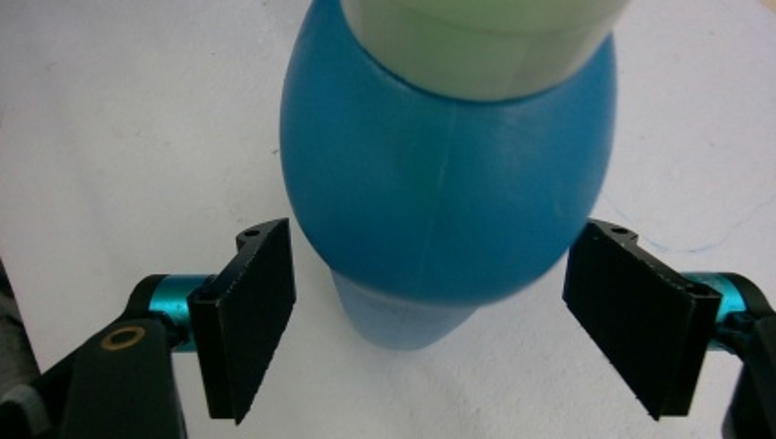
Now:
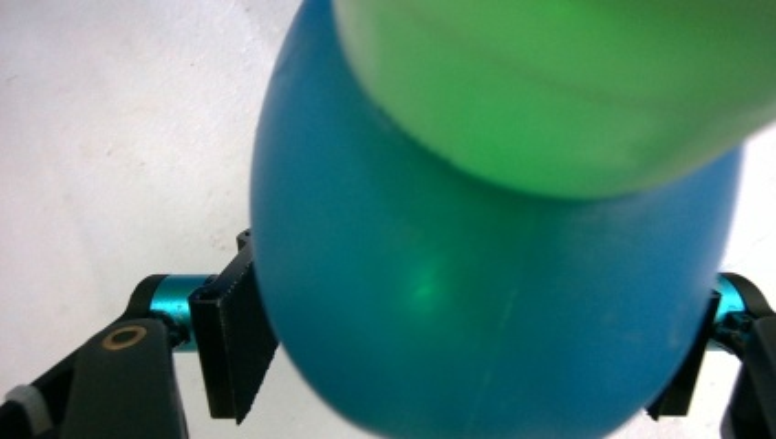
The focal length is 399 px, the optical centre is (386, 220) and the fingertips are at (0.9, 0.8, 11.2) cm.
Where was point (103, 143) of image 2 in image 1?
[132, 124]
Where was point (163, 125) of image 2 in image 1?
[187, 108]
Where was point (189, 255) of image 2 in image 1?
[209, 225]
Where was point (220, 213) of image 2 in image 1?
[237, 189]
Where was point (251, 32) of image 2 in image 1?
[268, 24]
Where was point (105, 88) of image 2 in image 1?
[135, 74]
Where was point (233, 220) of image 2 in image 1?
[249, 195]
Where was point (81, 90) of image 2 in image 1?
[113, 76]
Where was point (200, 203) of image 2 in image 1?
[220, 180]
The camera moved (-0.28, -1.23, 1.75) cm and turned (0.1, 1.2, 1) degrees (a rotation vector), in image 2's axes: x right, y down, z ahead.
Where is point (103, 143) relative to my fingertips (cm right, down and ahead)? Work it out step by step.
In image 1: (132, 124)
Lens distortion: small
With the camera's turn undone = (132, 124) rotated by (-0.1, -1.2, -1) degrees = (119, 128)
Disparity in x = 119 - 103 = 16 px
Pixels from centre = 119 - 386 = -267 px
Depth = (focal length * move right - pixels from centre * move ahead) / disparity = (399 * (-0.28) - (-267) * 1.75) / 16 = (-111.72 - (-467.25)) / 16 = 355.53 / 16 = 22.2 cm
Right of the camera ~ -15.9 cm
Down from the camera ~ -4.3 cm
From the fingertips = (right, down, depth) - fingertips = (-15.9, -4.3, 22.2) - (0.9, 0.8, 11.2) = (-16.8, -5.1, 11.0) cm
Would closing now pinch that exact spot? no
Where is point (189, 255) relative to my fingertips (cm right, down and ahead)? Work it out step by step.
In image 1: (209, 225)
Lens distortion: small
With the camera's turn undone = (209, 225) rotated by (-0.1, -1.2, -1) degrees = (199, 229)
Disparity in y = 229 - 255 = -26 px
Pixels from centre = 229 - 220 = 9 px
Depth = (focal length * move down - pixels from centre * move ahead) / disparity = (399 * (-1.23) - 9 * 1.75) / (-26) = (-490.77 - 15.75) / (-26) = -506.52 / (-26) = 19.5 cm
Right of the camera = (x - centre x) * depth / focal length = (189 - 386) * 19.5 / 399 = -9.6 cm
Down from the camera = (y - centre y) * depth / focal length = (255 - 220) * 19.5 / 399 = 1.7 cm
From the fingertips = (right, down, depth) - fingertips = (-9.6, 1.7, 19.5) - (0.9, 0.8, 11.2) = (-10.5, 0.9, 8.3) cm
Would closing now pinch that exact spot? no
